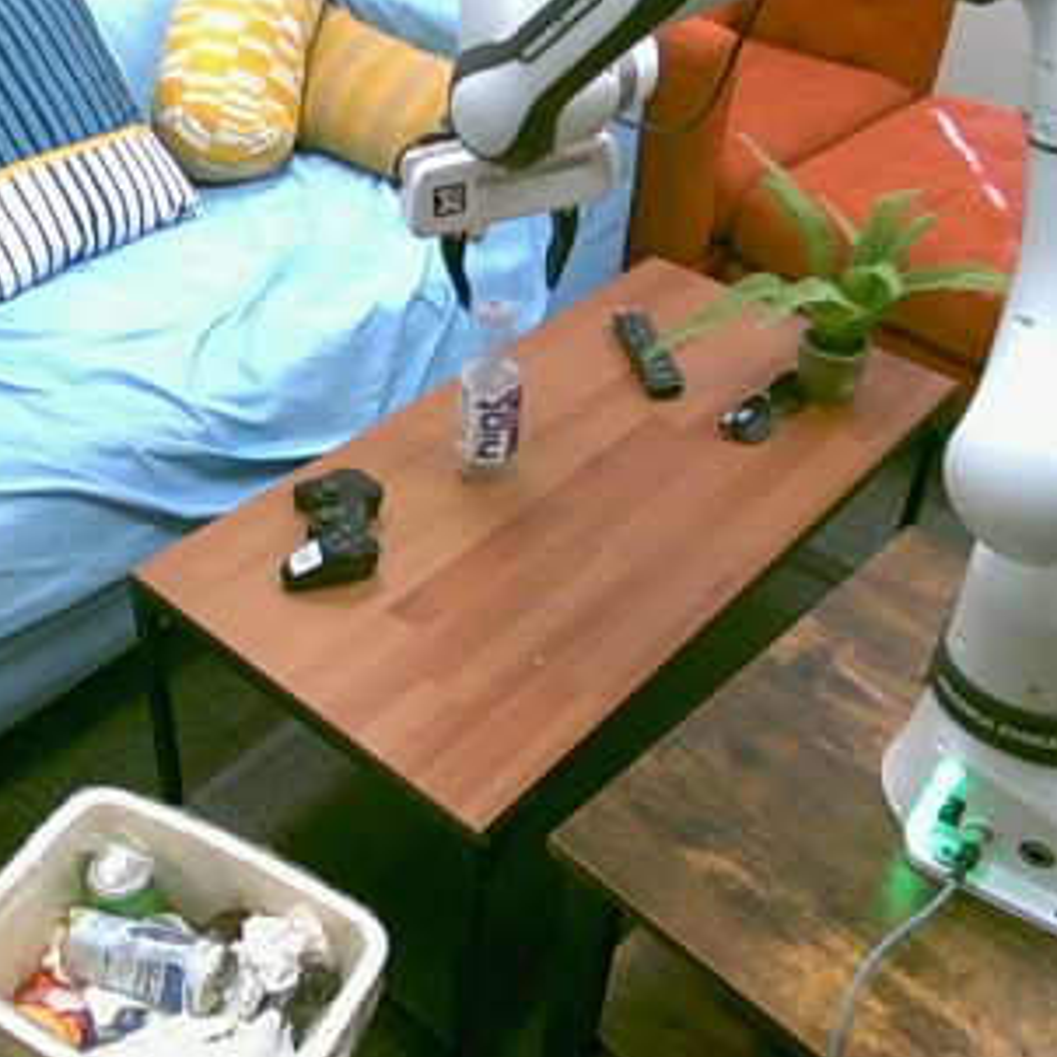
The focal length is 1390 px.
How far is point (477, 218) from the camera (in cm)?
124.4
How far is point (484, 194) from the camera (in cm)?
123.1
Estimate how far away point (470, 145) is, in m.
1.054
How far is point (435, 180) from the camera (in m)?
1.205
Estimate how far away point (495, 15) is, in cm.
110.5
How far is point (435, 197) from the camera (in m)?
1.217
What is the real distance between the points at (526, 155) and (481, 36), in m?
0.141
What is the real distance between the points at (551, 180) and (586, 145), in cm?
4.5
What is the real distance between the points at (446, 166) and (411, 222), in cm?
6.0
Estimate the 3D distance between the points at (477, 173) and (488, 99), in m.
0.193
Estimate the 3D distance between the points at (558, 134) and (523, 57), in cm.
7.8
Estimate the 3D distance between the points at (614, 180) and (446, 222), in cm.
16.0
